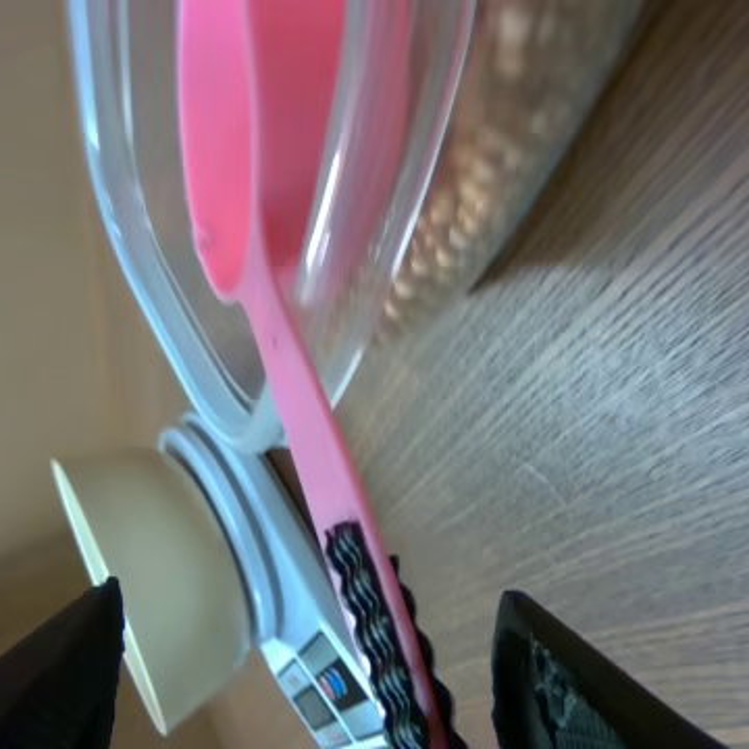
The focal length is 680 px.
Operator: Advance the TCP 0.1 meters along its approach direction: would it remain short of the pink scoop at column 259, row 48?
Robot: no
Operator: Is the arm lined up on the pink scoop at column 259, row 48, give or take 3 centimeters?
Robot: no
